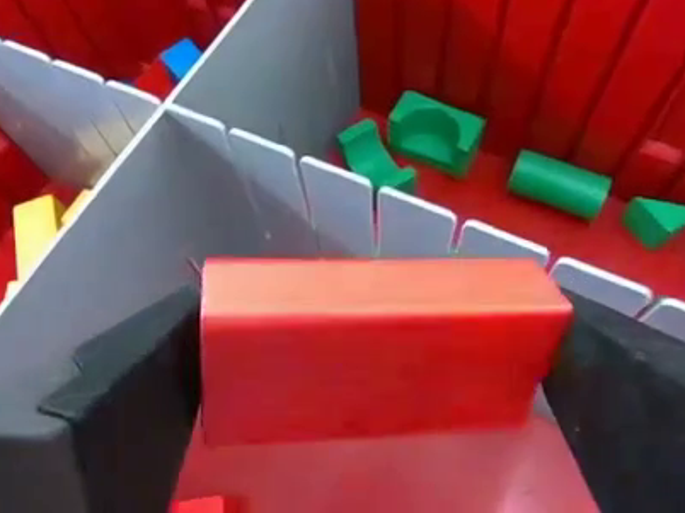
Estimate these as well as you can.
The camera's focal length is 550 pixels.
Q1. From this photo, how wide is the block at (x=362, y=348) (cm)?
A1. Looks like 3 cm.

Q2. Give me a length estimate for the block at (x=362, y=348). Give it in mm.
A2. close to 58 mm

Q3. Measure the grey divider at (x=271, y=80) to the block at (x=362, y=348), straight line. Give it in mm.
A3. I get 220 mm.

